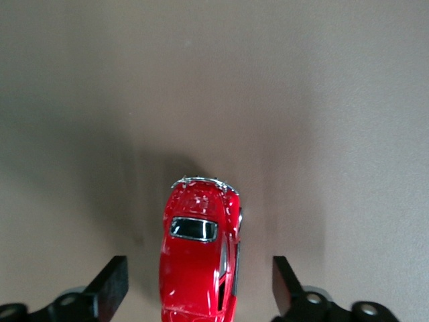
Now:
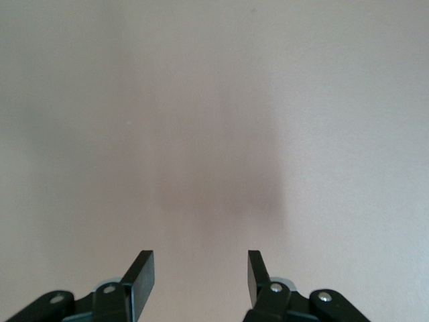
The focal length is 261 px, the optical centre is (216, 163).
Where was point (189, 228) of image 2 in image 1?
[270, 220]
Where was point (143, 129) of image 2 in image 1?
[208, 51]
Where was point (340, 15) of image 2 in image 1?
out of view
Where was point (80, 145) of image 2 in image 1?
[98, 74]
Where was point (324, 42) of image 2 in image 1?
out of view
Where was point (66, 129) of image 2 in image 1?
[74, 46]
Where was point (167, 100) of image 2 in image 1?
[256, 0]
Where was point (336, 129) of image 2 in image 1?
out of view
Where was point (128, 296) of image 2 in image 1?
on the gripper
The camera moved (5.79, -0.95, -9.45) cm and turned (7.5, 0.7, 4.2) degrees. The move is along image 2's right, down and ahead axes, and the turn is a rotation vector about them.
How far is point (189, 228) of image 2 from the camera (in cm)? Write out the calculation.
Same point in image 1: (270, 220)
Lens distortion: small
With the camera's turn undone = (270, 220) rotated by (-7.5, -0.7, -4.2) degrees = (274, 253)
Parallax in x = 274 − 189 = 85 px
Pixels from centre = 274 − 216 = 58 px
Depth = (focal length × move right − pixels from centre × move ahead) ÷ parallax = (261 × 5.79 − 58 × (-9.45)) ÷ 85 = (1511.19 − (-548.1)) ÷ 85 = 2059.29 ÷ 85 = 24.2 cm
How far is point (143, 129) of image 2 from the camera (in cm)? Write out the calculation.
Same point in image 1: (208, 51)
Lens distortion: small
With the camera's turn undone = (208, 51) rotated by (-7.5, -0.7, -4.2) degrees = (199, 90)
Parallax in x = 199 − 143 = 56 px
Pixels from centre = 199 − 216 = -17 px
Depth = (focal length × move right − pixels from centre × move ahead) ÷ parallax = (261 × 5.79 − (-17) × (-9.45)) ÷ 56 = (1511.19 − 160.65) ÷ 56 = 1350.54 ÷ 56 = 24.1 cm
